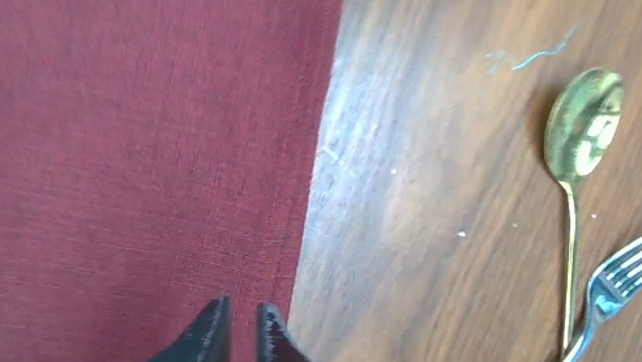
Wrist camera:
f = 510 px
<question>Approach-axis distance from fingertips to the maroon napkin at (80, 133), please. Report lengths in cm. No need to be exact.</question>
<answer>8 centimeters.</answer>
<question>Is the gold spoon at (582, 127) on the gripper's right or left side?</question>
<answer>Right.</answer>
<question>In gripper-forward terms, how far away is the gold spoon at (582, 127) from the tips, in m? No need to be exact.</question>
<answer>0.11 meters.</answer>
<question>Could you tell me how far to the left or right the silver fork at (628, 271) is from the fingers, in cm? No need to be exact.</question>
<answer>Right by 20 centimeters.</answer>
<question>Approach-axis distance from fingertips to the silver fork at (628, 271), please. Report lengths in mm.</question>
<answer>79 millimeters.</answer>
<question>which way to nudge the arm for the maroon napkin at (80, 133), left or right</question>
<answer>Left.</answer>
